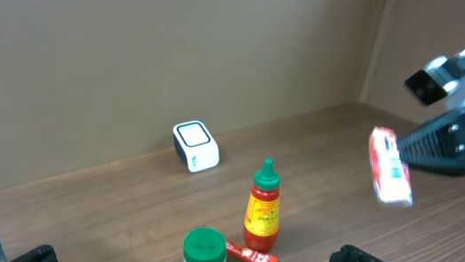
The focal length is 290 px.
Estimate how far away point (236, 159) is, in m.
0.786
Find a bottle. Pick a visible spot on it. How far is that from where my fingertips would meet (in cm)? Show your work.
Where the fingertips would meet: pixel (195, 260), depth ≈ 9.5 cm
Bottle: pixel (262, 213), depth ≈ 47.1 cm
Forward = object depth − fingertip depth = 47.1 − 9.5 = 37.6 cm
Right of the fingertips ≈ 10.5 cm
Down from the fingertips ≈ 5.7 cm
Straight-line distance = √(forward² + right² + down²) = √(37.6² + 10.5² + 5.7²) = 39.5 cm
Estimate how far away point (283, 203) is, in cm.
62.8
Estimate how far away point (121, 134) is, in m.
0.772
